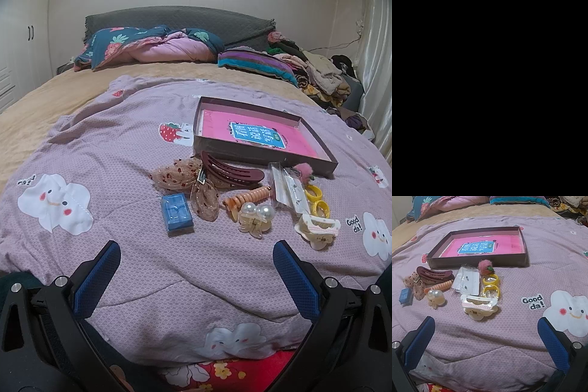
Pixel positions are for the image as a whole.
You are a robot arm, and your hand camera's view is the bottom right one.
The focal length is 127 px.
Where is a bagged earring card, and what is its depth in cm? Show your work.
Location: (466, 281)
Edge pixels: (454, 279), (479, 281)
Span in the image = √((479 - 454)² + (281 - 279)²) = 25 px
Real span ≈ 6.0 cm
Depth = focal length · real span / span in the image = 127 · 6.0 / 25 = 30.5 cm
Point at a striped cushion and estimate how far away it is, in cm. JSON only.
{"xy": [518, 198], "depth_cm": 104.0}
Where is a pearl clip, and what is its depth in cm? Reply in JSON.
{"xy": [436, 299], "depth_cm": 26.2}
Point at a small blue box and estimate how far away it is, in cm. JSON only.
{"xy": [405, 296], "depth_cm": 27.9}
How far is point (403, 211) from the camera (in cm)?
203.3
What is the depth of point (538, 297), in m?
0.255
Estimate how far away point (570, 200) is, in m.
1.133
